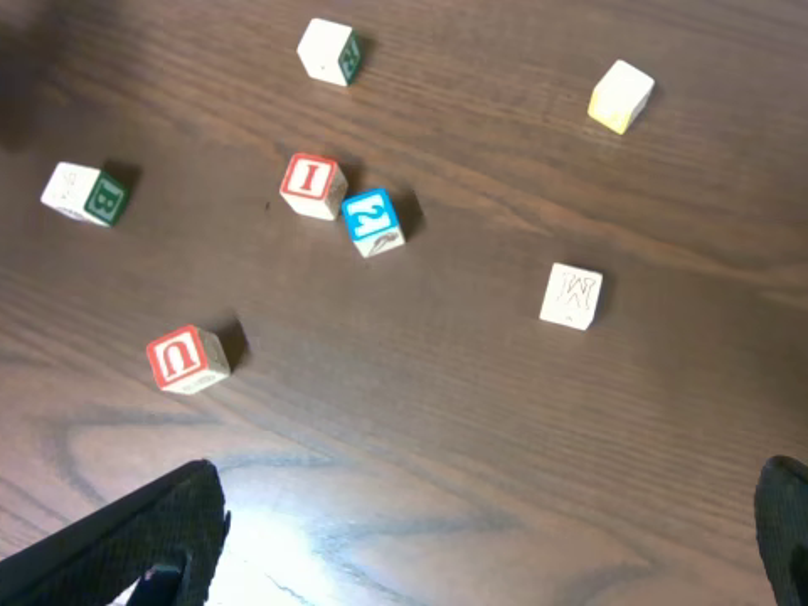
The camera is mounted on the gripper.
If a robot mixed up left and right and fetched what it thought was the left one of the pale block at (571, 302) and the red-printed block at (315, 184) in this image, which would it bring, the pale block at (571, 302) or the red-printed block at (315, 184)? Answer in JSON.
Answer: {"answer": "the pale block"}
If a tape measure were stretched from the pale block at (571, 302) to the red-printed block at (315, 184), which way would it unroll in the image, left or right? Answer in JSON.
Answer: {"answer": "left"}
